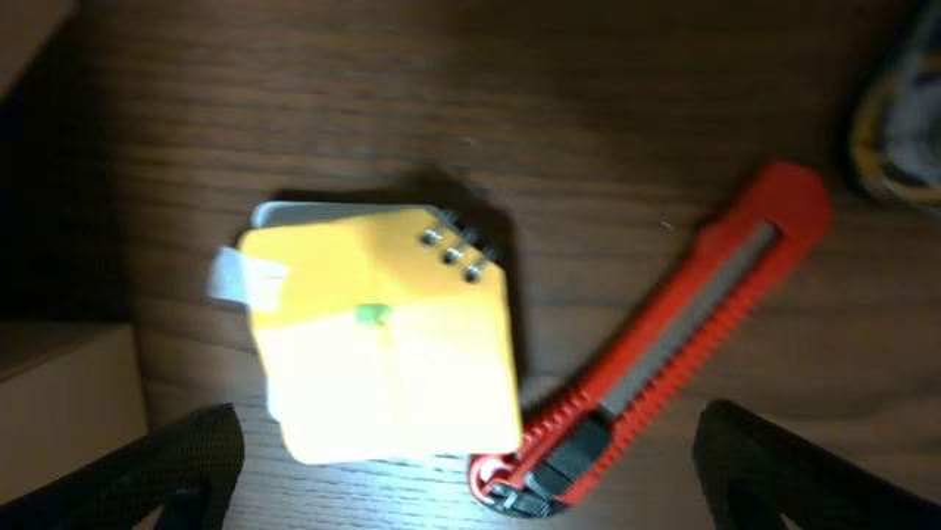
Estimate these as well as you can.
Q: After going 90 mm forward, am I still short of the red box cutter at pixel <534, 480>?
A) Yes
B) No
A: B
Q: Estimate the left/right move needed to align the gripper with the red box cutter at pixel <534, 480>.
A) 23 mm to the right
B) 23 mm to the left
A: A
Q: Would you say the end effector should go up or down, in its camera view, to point directly at the red box cutter at pixel <534, 480>?
A) up
B) down
A: B
